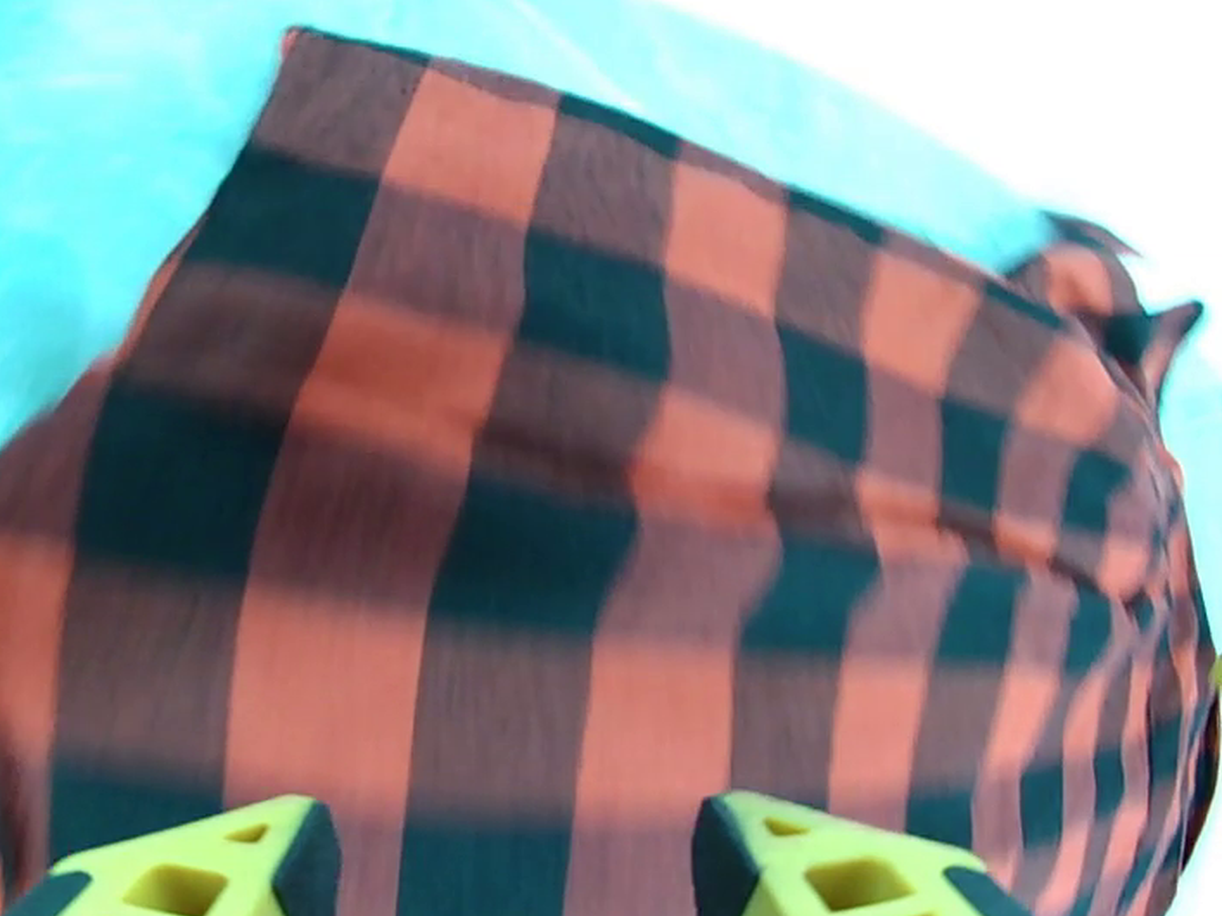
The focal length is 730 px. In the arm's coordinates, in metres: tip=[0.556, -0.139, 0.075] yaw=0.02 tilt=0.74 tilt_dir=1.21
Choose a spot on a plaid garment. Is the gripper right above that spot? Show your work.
Plaid garment: pixel (534, 481)
Where the gripper would land: (435, 749)
Offset right in the image ≈ 0.021 m
Offset up in the image ≈ 0.060 m
Image right, in the arm's axes = (cos(yaw), sin(yaw)) = (cos(0.02), sin(0.02)) = (1.000, 0.020)
Image up, in the arm's axes = (-sin(yaw), cos(yaw)) = (-0.020, 1.000)
Move = offset right × image right + offset up × image up = 0.021 × (1.000, 0.020) + 0.060 × (-0.020, 1.000) = (0.020, 0.060) m
Target = tip + move = (0.556, -0.139) + (0.020, 0.060) = (0.576, -0.079) m
Length of the move = √(0.020² + 0.060²) = 0.063 m
Lined up (within 0.02 m)? 0.063 ≥ 0.02, so no
